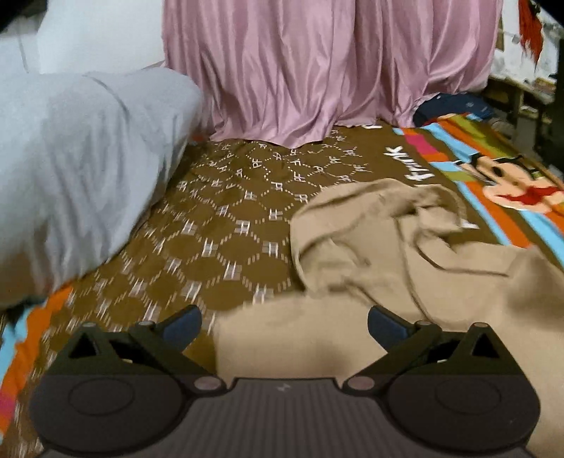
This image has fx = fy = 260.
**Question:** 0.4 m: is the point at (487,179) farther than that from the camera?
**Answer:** Yes.

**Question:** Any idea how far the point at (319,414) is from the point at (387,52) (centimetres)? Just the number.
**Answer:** 133.3

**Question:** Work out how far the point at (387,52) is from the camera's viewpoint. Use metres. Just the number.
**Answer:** 0.893

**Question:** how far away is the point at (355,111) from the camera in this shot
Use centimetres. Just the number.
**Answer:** 102.0

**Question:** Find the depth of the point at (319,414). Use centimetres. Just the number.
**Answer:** 4.8

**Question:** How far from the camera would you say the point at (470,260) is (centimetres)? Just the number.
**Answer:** 34.5

